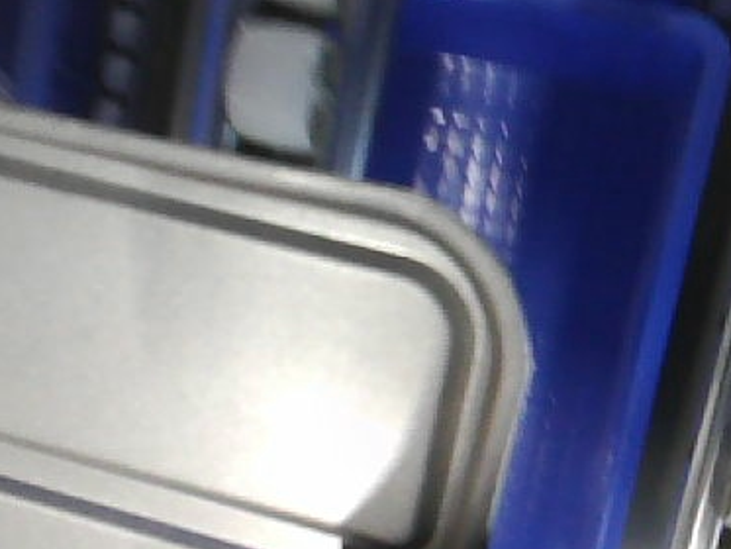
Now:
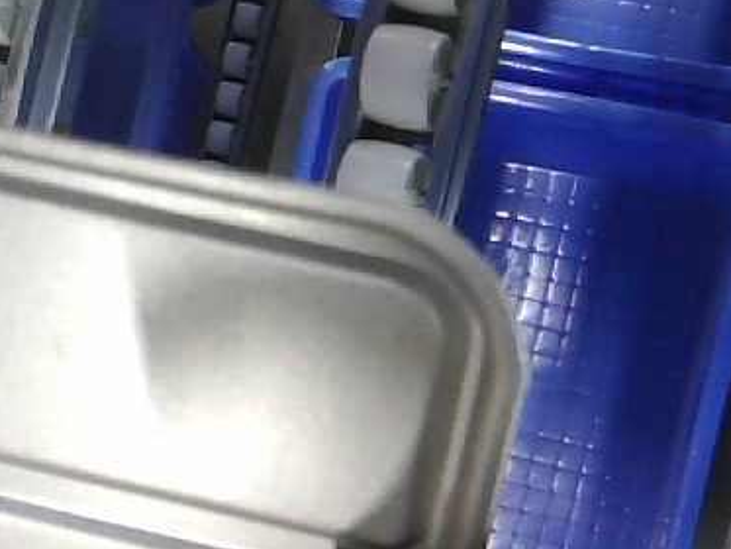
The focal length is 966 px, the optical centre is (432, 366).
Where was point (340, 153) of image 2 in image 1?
[232, 40]
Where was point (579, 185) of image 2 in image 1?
[518, 85]
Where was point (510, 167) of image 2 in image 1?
[442, 63]
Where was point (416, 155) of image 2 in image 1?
[323, 41]
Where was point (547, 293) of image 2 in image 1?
[486, 201]
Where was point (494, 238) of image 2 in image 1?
[429, 141]
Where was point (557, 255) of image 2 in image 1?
[495, 159]
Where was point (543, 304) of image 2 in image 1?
[483, 213]
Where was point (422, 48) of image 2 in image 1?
out of view
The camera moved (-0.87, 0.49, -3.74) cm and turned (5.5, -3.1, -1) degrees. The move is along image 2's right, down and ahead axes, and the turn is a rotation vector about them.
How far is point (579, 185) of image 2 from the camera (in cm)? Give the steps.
Match in image 1: (518, 85)
Lens distortion: small
With the camera's turn undone = (518, 85) rotated by (-5.5, 3.1, 1) degrees = (572, 184)
Parallax in x = 572 - 579 = -7 px, too small to triangulate
Estimated depth ≈ 82.1 cm
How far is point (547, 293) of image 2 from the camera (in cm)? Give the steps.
Match in image 1: (486, 201)
Lens distortion: small
With the camera's turn undone = (486, 201) rotated by (-5.5, 3.1, 1) degrees = (540, 296)
Parallax in x = 540 - 547 = -7 px, too small to triangulate
Estimated depth ≈ 82.6 cm
